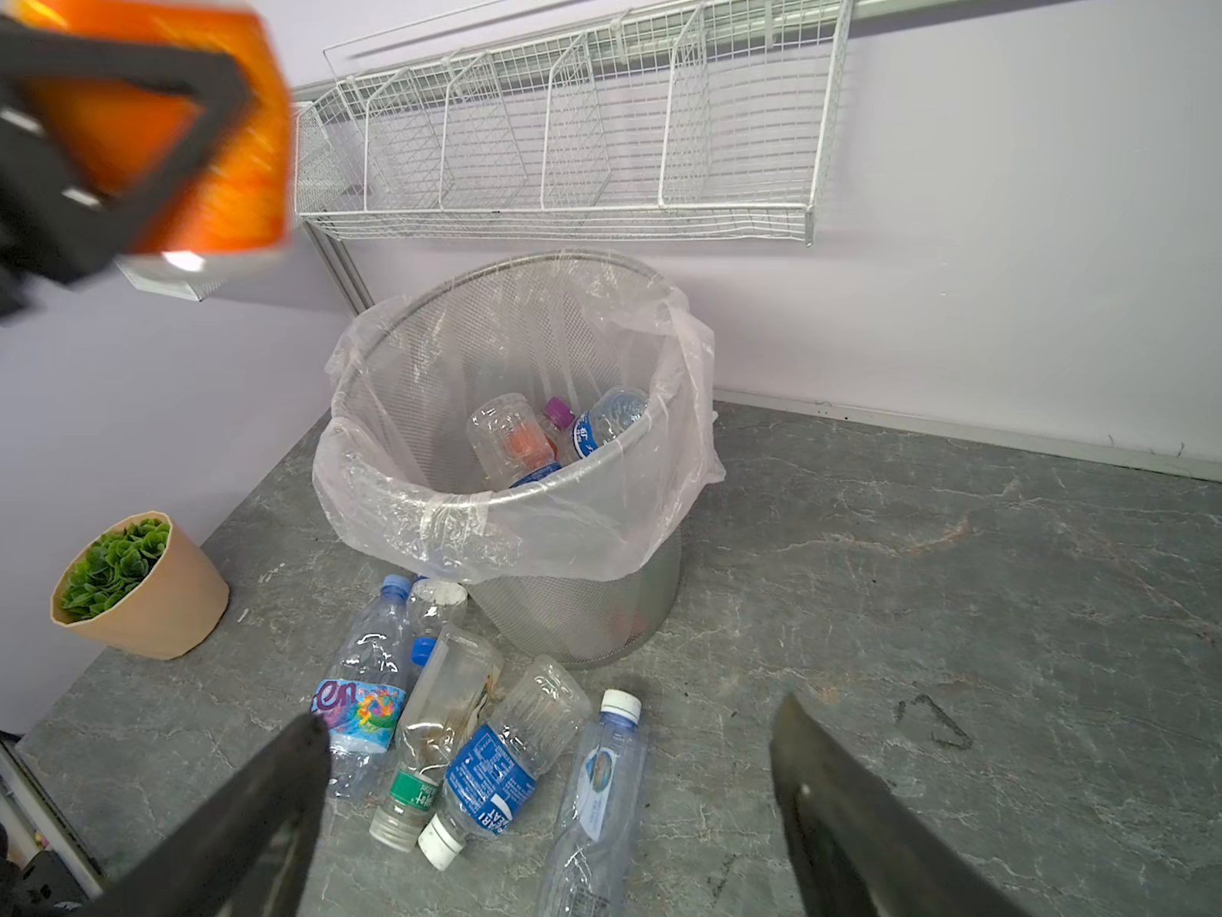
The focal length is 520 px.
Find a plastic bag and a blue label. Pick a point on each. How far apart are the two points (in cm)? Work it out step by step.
Plastic bag: at (569, 323), depth ≈ 47.1 cm
Blue label: at (487, 779), depth ≈ 40.3 cm
Gap across the image ≈ 35.3 cm
Depth gap = 47.1 - 40.3 = 6.8 cm
Total distance = √(gap across the image² + depth gap²) = √(35.3² + 6.8²) = 35.9 cm
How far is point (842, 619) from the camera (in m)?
0.470
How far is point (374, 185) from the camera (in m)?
0.724
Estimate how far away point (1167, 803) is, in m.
0.345
